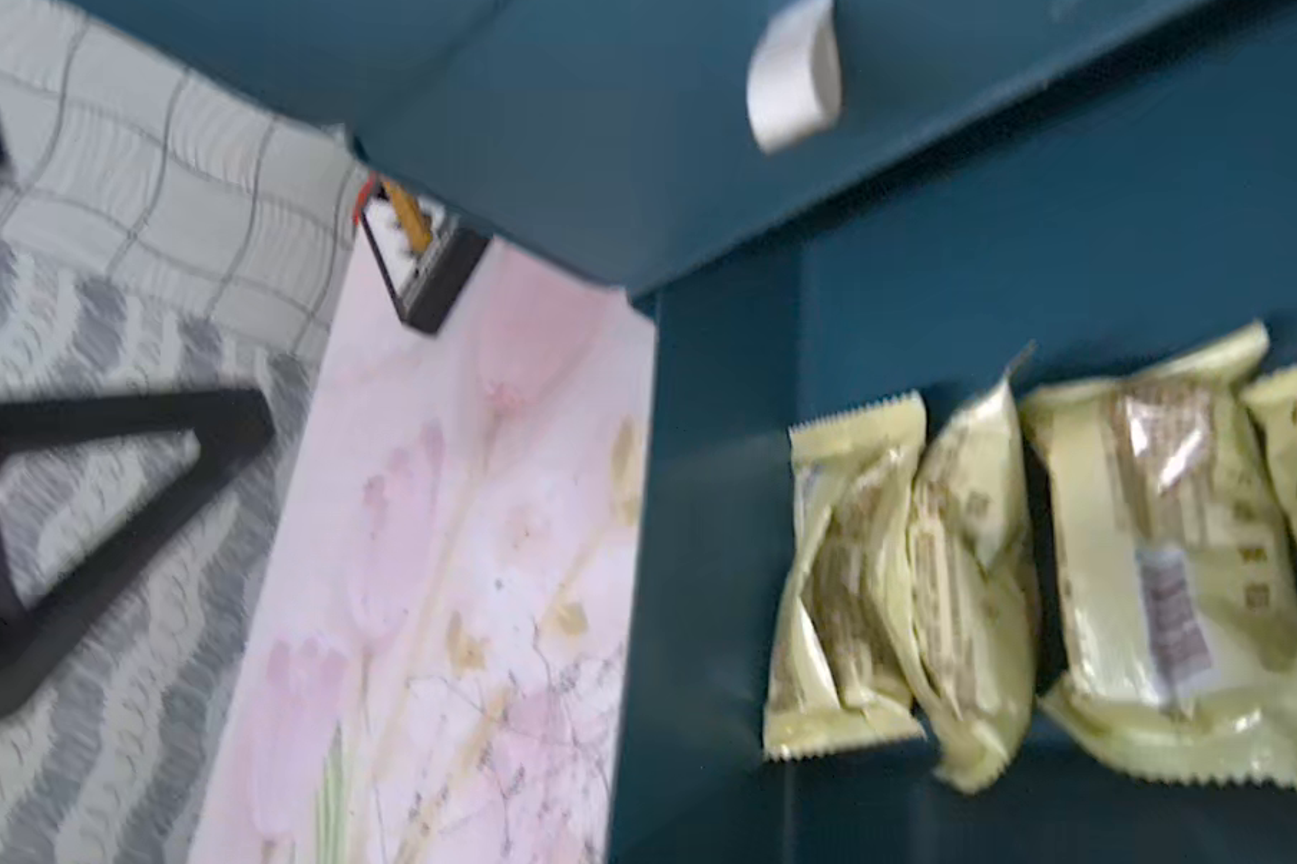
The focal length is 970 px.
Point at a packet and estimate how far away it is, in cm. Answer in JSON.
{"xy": [839, 692], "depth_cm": 22.5}
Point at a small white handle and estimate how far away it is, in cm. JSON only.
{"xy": [791, 66], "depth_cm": 15.3}
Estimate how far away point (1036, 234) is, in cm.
25.5
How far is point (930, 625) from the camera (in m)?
0.20
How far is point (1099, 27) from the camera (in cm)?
16.1
